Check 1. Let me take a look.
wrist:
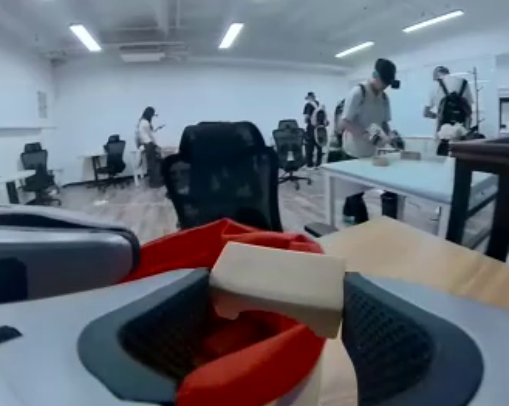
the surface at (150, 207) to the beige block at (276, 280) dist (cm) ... 372
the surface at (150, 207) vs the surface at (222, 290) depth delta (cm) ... 337
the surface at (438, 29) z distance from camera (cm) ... 312
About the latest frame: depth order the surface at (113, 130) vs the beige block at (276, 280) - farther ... surface at (113, 130)
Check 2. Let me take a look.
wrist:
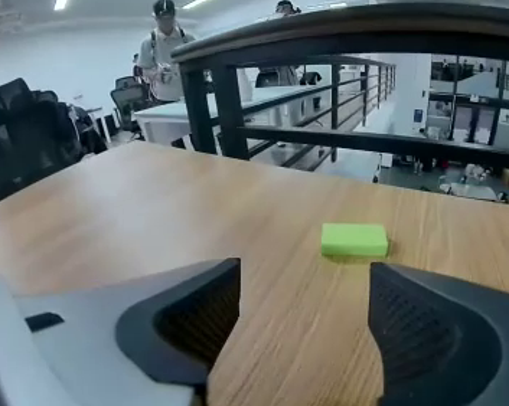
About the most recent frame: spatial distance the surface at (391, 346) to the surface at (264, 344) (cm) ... 10
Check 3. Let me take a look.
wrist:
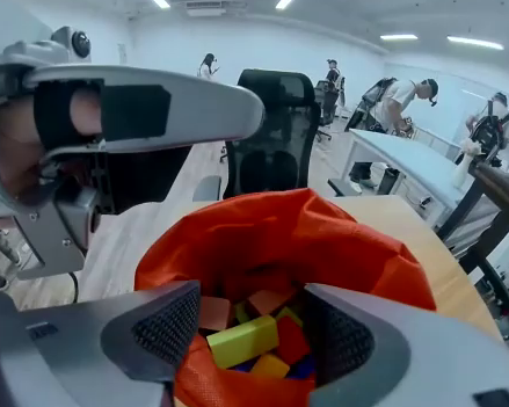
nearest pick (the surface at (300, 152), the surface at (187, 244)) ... surface at (187, 244)
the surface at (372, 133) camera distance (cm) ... 135
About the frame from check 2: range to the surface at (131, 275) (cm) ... 22
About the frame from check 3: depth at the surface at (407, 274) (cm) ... 9
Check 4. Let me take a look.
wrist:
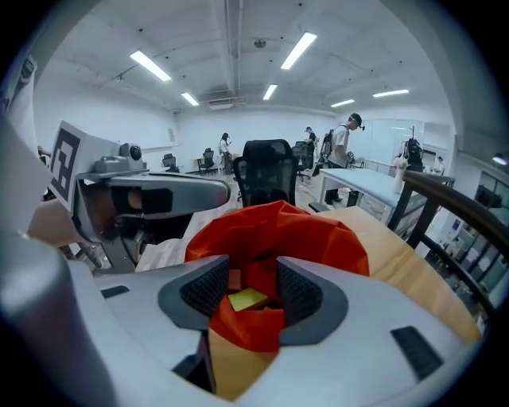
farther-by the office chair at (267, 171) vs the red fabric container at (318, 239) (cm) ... 75
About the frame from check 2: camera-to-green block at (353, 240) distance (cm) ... 19
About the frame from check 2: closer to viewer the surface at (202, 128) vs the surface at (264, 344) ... surface at (264, 344)
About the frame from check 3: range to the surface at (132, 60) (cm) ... 363
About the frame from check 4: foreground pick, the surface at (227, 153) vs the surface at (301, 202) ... surface at (301, 202)
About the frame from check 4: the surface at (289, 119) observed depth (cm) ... 477
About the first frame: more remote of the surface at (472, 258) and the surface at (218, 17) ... surface at (218, 17)
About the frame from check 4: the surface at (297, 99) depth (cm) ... 434
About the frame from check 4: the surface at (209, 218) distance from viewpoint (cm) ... 201
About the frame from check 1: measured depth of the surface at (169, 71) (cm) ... 492
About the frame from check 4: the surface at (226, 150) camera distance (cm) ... 418
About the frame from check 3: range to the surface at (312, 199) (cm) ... 15
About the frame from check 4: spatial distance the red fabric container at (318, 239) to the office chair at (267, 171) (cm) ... 80
